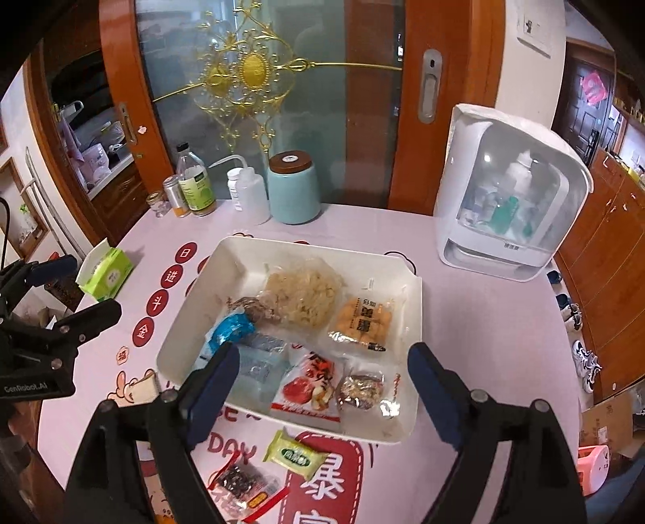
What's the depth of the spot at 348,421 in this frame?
26.7 centimetres

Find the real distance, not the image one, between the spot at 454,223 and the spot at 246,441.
44.9 centimetres

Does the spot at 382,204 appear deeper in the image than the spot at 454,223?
Yes

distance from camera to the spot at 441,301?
39.1 centimetres

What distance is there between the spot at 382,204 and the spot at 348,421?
49.6 centimetres

